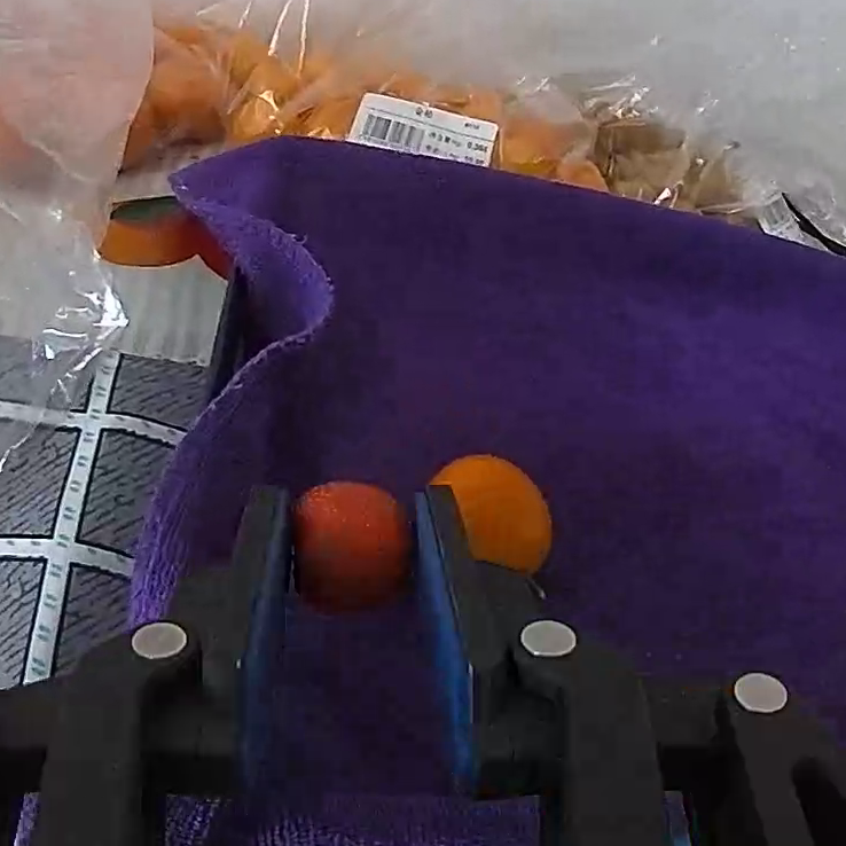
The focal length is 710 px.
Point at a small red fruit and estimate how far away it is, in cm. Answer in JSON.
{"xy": [347, 541], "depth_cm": 10.8}
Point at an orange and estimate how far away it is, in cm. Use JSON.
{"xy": [496, 510], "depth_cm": 14.8}
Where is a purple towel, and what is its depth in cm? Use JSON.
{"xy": [648, 358], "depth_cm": 23.3}
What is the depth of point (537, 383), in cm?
21.4
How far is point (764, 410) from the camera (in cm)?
22.5
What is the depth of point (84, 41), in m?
0.231
